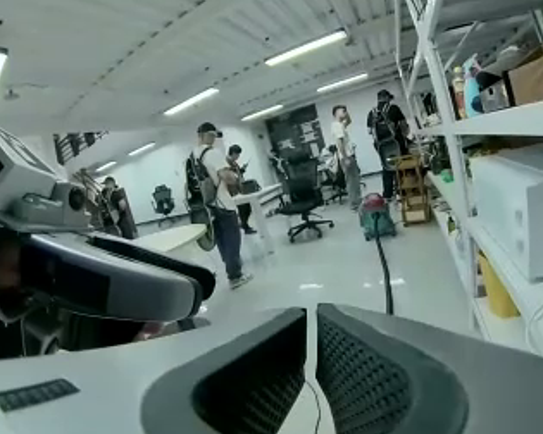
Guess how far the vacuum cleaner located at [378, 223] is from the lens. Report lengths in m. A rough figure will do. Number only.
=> 2.6
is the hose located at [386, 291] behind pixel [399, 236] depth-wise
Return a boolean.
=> False
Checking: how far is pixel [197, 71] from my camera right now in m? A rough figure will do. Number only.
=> 3.9
